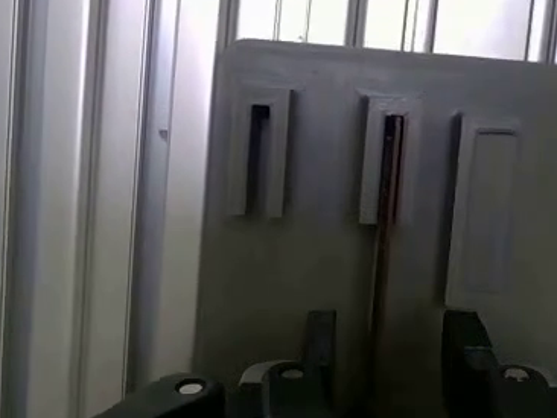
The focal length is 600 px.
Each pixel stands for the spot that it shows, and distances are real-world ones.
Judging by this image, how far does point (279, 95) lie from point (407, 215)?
54mm

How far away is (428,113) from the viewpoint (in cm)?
17.5

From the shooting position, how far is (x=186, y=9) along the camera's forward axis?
0.606 feet

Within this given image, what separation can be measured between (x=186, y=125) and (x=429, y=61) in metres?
0.077

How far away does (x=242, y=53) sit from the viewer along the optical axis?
0.582ft

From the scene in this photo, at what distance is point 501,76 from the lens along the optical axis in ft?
0.566

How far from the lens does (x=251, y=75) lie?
0.572ft

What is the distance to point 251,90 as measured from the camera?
0.161m

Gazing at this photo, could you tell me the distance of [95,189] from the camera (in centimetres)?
19.6

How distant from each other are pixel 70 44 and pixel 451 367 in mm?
145

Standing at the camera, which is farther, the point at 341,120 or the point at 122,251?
the point at 122,251

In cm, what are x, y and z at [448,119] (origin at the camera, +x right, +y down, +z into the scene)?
(5.1, -2.7, 17.4)

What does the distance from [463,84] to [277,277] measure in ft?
0.267

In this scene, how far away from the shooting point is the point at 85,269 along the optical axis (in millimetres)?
200

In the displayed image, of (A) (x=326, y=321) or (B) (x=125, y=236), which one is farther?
(B) (x=125, y=236)

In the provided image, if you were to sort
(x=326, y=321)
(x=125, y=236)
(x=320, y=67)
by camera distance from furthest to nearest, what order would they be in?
(x=125, y=236)
(x=320, y=67)
(x=326, y=321)

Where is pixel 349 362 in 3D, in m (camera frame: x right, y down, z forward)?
(0.022, 0.048, 0.190)

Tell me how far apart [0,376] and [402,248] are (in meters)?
0.135

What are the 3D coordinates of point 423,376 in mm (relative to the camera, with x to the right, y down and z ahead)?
(46, 53, 189)

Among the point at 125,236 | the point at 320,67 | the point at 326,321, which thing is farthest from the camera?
the point at 125,236

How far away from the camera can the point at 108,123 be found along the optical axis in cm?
19.2

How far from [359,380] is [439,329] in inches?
1.17
